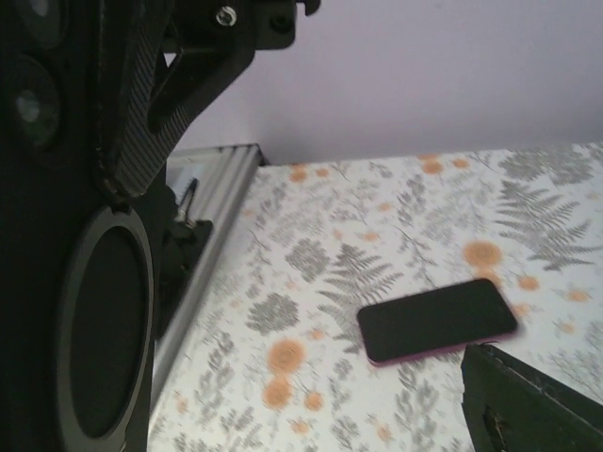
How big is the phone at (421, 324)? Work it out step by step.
Physical size ≈ 14.4 cm
Edge pixels: (364, 339), (506, 304)
Size in pixels = √((506 − 364)² + (339 − 304)²) = 146 px
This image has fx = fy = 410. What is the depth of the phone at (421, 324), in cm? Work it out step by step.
Distance = focal length × physical size ÷ size in pixels = 410 × 14.4 ÷ 146 = 40.4 cm
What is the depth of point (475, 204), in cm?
51.8
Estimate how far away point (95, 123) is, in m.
0.08
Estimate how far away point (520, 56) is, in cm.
54.4
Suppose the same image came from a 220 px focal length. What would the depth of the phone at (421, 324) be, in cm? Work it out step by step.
Distance = focal length × physical size ÷ size in pixels = 220 × 14.4 ÷ 146 = 21.7 cm
